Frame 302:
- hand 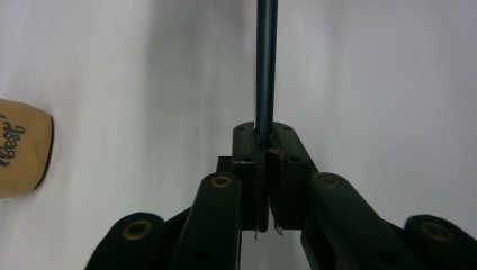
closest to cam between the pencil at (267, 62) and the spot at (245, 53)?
the pencil at (267, 62)
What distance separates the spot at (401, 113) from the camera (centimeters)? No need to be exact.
12 cm
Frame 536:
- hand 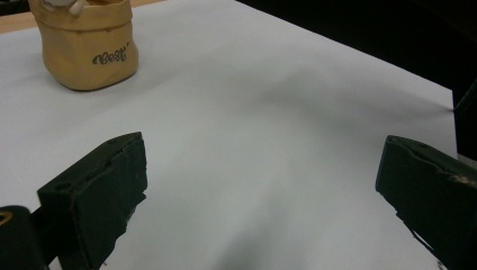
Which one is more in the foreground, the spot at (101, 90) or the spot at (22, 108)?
the spot at (22, 108)
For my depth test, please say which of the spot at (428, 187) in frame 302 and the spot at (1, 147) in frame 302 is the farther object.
the spot at (1, 147) in frame 302
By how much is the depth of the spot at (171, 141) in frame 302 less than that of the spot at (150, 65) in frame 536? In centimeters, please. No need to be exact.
12 cm
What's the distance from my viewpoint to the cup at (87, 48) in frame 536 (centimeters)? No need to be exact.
21 cm
